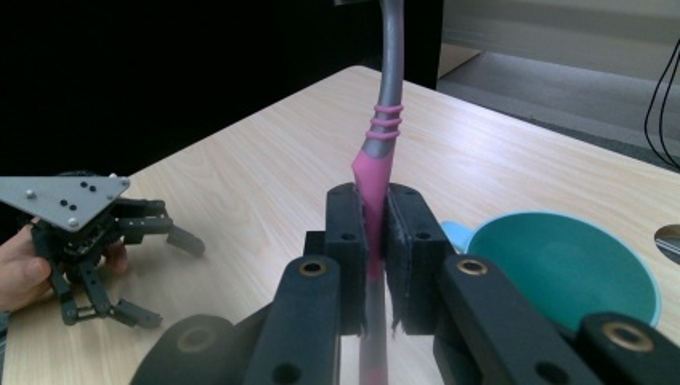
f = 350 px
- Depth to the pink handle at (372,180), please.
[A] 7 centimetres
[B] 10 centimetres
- B
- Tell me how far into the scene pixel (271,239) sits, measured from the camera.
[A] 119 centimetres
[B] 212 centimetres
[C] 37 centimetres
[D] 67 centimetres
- C
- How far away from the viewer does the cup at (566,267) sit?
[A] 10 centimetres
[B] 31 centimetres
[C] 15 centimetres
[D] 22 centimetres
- D
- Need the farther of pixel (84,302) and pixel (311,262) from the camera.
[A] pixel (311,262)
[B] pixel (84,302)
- B
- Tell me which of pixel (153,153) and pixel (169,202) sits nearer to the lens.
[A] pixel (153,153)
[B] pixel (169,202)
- B
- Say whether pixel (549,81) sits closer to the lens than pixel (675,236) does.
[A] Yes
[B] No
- B
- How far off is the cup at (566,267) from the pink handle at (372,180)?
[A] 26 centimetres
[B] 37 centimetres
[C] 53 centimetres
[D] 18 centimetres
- D
